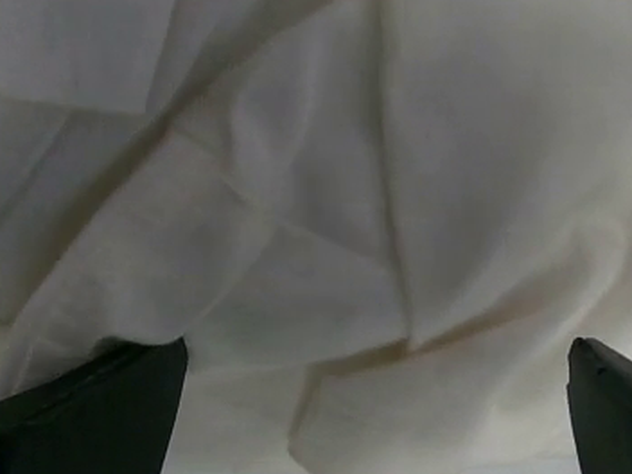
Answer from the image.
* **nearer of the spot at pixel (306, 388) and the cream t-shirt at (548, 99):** The cream t-shirt at (548, 99)
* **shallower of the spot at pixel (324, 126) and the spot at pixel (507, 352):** The spot at pixel (324, 126)
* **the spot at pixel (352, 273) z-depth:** 0.15 m
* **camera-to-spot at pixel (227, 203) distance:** 0.13 m
